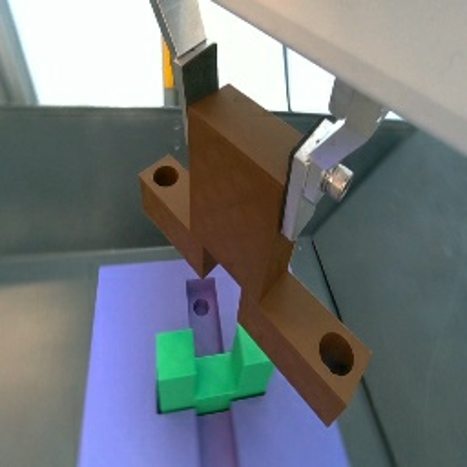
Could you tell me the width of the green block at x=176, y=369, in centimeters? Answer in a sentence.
The width across the green block at x=176, y=369 works out to 3.0 cm.
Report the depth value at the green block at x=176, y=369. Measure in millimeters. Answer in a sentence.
The range from the camera to the green block at x=176, y=369 is 223 mm.
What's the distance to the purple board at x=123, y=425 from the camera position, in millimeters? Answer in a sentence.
In camera coordinates, the purple board at x=123, y=425 has a depth of 247 mm.
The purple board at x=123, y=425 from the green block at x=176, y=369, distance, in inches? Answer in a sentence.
The segment joining the purple board at x=123, y=425 and the green block at x=176, y=369 has a length of 2.9 in.
